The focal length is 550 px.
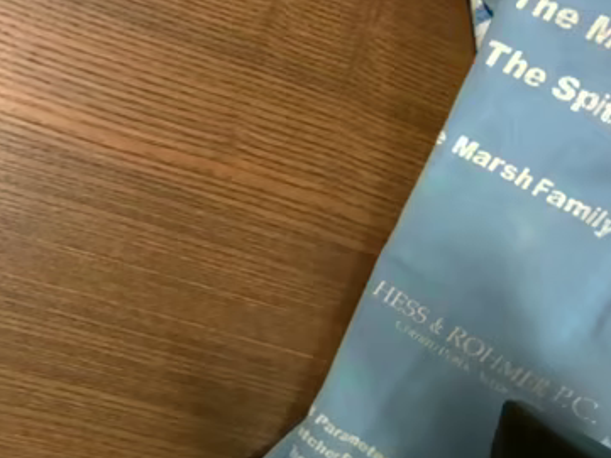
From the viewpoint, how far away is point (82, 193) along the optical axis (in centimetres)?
19.2

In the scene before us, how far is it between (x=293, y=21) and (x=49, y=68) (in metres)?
0.091

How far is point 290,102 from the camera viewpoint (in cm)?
20.9

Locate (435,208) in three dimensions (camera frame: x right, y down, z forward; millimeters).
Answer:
(45, -7, 203)

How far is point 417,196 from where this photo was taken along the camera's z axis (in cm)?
20.6

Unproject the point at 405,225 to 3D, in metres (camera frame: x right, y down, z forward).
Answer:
(0.036, -0.001, 0.207)

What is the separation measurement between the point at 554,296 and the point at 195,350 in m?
0.126

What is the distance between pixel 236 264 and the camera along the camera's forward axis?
207 millimetres

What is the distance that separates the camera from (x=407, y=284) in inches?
8.12

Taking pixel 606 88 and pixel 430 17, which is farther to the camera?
pixel 430 17

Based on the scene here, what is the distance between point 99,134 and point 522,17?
5.84 inches

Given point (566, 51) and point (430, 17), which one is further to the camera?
point (430, 17)

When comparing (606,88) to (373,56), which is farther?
(373,56)

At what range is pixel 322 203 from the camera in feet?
0.702

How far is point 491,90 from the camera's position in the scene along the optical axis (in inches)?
7.67

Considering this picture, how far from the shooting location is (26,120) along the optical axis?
0.609 feet

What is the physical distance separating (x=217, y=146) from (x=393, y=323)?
92mm

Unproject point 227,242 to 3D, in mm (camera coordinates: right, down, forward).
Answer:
(-30, 5, 206)

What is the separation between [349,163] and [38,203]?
0.117 metres

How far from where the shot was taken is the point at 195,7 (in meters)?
0.198

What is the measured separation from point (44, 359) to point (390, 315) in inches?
5.05
